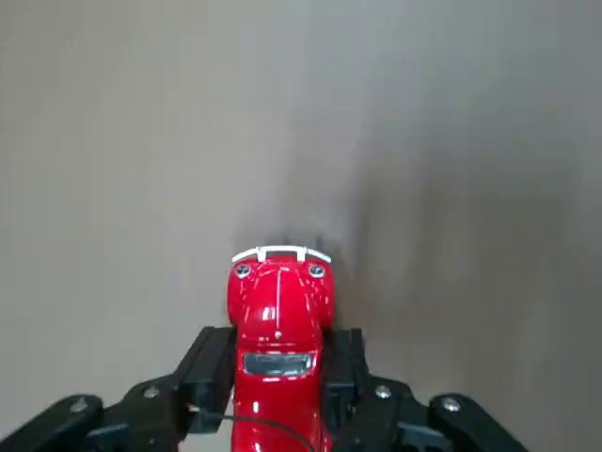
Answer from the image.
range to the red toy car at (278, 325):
12.6 cm
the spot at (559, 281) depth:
15.9 cm
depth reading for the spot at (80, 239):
20.5 cm
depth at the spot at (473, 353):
16.6 cm
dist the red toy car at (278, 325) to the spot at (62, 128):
17.7 cm
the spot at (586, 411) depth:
15.7 cm
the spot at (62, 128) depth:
20.6 cm
